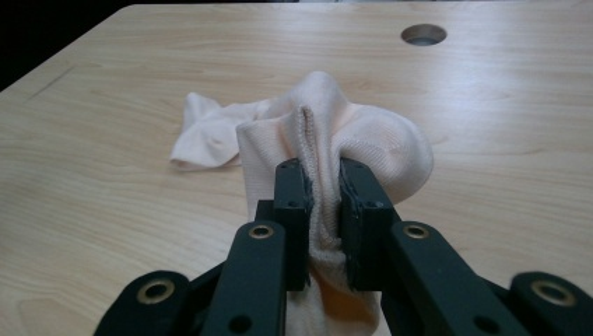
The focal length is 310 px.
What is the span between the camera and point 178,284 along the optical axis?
0.190 feet

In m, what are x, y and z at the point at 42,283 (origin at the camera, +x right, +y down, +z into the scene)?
(-0.189, 0.086, 0.225)

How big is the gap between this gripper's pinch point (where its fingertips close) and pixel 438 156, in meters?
0.163

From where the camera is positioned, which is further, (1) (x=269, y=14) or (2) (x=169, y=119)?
(1) (x=269, y=14)

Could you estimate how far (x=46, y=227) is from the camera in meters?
0.260

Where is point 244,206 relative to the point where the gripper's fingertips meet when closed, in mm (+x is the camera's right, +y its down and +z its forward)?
(-49, 24, 126)

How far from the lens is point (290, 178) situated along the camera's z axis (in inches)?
3.42

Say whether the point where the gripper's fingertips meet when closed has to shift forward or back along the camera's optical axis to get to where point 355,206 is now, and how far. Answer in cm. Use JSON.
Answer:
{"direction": "back", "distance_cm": 3.5}

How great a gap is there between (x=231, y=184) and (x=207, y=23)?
0.333 metres

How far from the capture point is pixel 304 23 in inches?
16.47

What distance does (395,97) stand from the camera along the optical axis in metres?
0.290

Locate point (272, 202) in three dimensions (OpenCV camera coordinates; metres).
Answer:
(-0.007, 0.010, 0.087)

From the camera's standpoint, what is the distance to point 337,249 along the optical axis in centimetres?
8.9

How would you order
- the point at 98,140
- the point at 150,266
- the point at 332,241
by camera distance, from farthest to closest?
the point at 98,140 > the point at 150,266 > the point at 332,241

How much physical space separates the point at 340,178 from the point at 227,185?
0.179 meters

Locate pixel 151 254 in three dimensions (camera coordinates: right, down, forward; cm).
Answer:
(-10.7, 6.4, 22.6)

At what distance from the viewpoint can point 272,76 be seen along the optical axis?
1.139 feet

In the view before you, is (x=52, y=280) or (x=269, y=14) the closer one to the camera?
(x=52, y=280)

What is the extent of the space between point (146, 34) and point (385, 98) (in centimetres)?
40.7

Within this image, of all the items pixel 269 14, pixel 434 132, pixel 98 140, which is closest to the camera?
pixel 434 132

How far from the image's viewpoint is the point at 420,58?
32.3cm

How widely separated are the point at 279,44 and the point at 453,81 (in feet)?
0.707

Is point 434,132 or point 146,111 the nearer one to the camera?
point 434,132

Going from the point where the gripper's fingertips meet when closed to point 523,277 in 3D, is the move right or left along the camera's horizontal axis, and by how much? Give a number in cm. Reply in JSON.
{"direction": "right", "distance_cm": 3.5}

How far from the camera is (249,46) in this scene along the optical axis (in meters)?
0.400

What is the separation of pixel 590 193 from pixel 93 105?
487 mm

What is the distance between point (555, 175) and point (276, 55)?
0.986 feet
